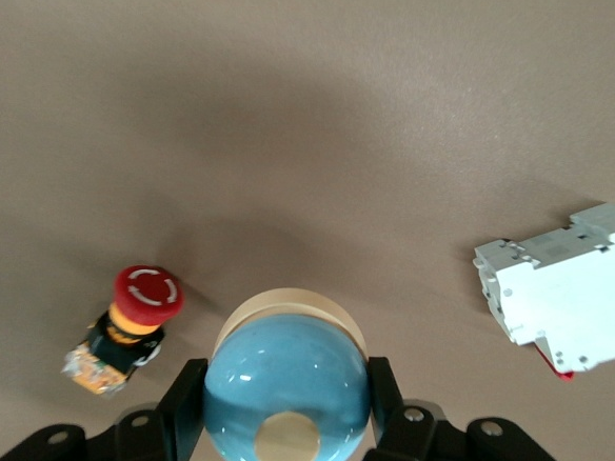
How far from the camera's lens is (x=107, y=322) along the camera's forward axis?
0.766ft

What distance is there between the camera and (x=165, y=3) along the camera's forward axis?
0.199m

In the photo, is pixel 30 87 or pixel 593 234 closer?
pixel 593 234

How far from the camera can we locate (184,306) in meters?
0.249

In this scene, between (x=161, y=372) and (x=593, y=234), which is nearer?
(x=593, y=234)

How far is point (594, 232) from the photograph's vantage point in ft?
0.632

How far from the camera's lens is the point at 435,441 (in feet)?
0.347

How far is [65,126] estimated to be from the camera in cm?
22.2

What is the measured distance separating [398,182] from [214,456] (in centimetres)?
22.4

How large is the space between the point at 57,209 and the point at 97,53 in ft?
0.302

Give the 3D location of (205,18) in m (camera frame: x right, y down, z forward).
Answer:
(-0.050, -0.105, 0.200)

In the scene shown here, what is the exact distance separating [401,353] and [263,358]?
0.139 m

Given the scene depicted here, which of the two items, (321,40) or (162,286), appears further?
(162,286)

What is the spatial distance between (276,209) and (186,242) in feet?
0.185

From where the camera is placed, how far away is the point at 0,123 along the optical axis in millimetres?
224

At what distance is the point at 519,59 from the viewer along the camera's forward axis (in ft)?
0.631

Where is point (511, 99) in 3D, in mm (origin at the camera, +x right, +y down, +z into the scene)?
(101, -65, 198)
